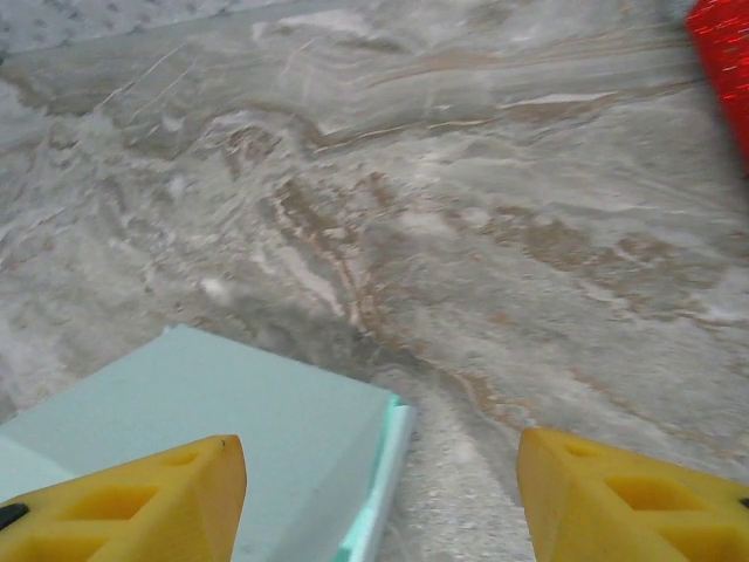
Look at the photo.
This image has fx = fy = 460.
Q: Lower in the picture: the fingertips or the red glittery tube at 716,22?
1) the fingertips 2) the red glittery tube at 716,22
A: 1
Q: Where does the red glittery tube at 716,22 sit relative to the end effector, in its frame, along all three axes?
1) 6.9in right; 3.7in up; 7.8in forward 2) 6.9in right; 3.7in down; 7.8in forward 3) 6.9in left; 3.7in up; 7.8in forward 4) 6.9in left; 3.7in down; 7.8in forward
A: 1
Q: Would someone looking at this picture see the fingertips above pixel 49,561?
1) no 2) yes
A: 2
